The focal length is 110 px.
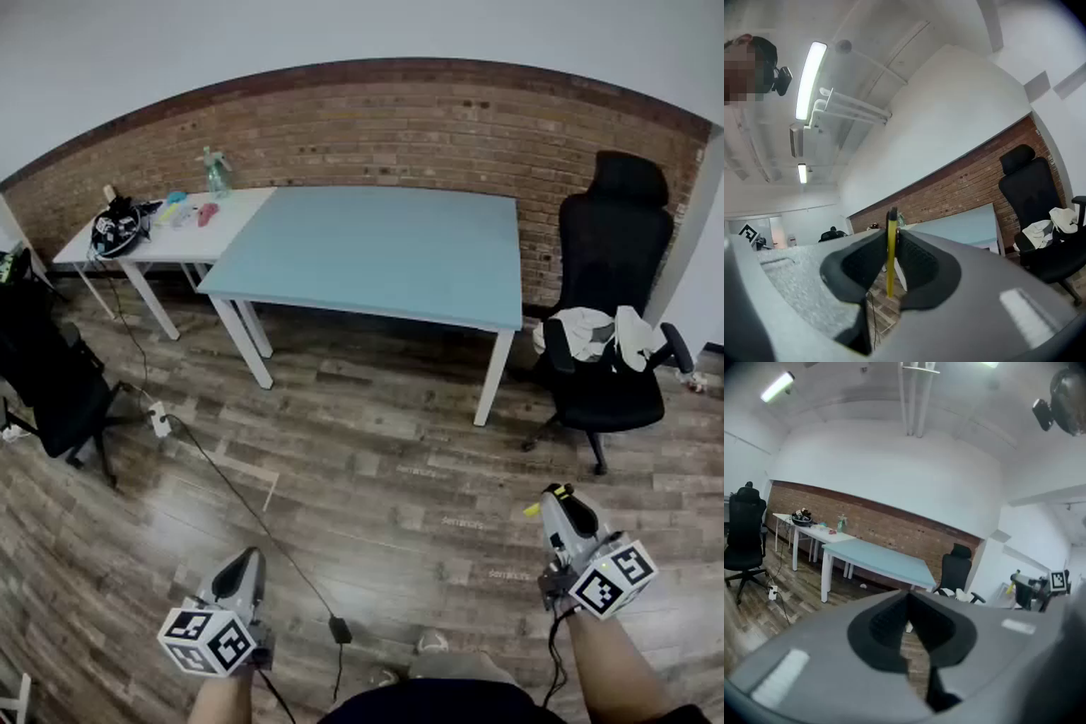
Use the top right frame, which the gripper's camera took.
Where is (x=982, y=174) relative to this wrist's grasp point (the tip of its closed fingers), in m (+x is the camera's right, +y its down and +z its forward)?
(0.955, -0.130, 1.069)

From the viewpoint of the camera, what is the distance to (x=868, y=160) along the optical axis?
2.422 m

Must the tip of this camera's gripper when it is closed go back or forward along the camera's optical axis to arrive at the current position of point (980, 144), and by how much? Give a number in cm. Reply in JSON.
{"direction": "forward", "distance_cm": 94.7}

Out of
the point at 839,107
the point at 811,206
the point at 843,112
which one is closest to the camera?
the point at 839,107

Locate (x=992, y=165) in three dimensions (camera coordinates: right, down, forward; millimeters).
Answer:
(1024, -180, 1091)

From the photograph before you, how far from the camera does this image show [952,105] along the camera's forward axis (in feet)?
3.784

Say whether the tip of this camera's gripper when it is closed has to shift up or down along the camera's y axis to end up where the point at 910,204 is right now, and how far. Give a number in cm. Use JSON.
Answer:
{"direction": "down", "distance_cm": 36.0}

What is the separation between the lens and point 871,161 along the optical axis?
233.2cm

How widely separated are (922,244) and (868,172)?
100.66 inches

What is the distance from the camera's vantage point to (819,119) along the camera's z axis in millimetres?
1539

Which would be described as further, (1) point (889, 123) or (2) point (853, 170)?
(2) point (853, 170)

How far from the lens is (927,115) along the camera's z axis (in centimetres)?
139.3

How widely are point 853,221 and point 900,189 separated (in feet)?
10.144

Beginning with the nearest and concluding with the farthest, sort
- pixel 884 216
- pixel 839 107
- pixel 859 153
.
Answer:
pixel 839 107
pixel 884 216
pixel 859 153

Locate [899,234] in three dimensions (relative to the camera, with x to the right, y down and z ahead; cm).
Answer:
(-0.5, 5.2, 9.9)

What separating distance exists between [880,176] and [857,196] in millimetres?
1295

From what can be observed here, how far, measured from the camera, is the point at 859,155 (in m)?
2.672

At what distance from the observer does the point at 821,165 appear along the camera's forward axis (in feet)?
8.975

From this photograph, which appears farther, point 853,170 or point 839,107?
point 853,170

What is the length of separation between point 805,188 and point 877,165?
11.599 ft

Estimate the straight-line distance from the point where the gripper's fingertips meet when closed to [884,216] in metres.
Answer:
2.492

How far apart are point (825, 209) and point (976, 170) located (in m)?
4.785

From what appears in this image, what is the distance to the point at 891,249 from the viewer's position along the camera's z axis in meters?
0.098

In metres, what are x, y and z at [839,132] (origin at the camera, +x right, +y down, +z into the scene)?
(-1.503, -1.142, 2.104)

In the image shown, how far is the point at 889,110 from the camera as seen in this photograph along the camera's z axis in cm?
184.4

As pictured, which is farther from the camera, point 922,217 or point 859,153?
point 859,153

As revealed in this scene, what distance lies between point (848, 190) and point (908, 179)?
8.492ft
